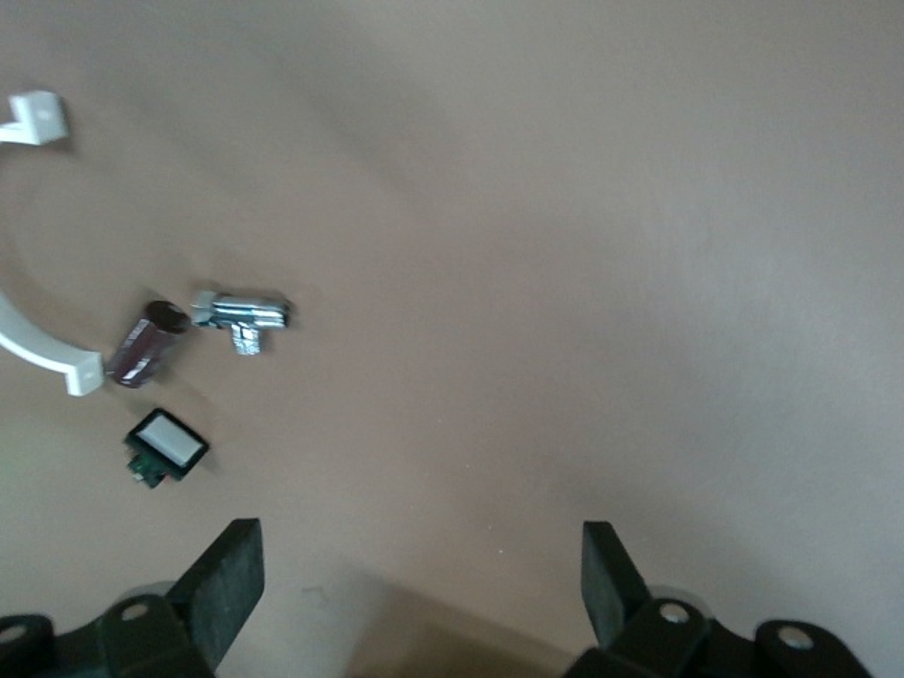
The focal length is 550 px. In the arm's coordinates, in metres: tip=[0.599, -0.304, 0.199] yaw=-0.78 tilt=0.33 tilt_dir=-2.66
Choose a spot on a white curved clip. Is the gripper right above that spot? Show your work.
White curved clip: pixel (23, 338)
Where the gripper would land: (472, 316)
Offset right in the picture ~ -0.318 m
Offset up in the picture ~ -0.019 m
Picture right, in the arm's axes = (cos(yaw), sin(yaw)) = (cos(-0.78), sin(-0.78)) = (0.711, -0.703)
Picture up, in the arm's axes = (-sin(yaw), cos(yaw)) = (0.703, 0.711)
Move = offset right * picture right + offset up * picture up = -0.318 * (0.711, -0.703) + (-0.019) * (0.703, 0.711) = (-0.239, 0.210) m
New position = tip + move = (0.599, -0.304) + (-0.239, 0.210) = (0.360, -0.094) m
Distance to move = sqrt((-0.239)**2 + 0.210**2) = 0.318 m
Lined up (within 0.02 m)? 0.318 >= 0.02, so no
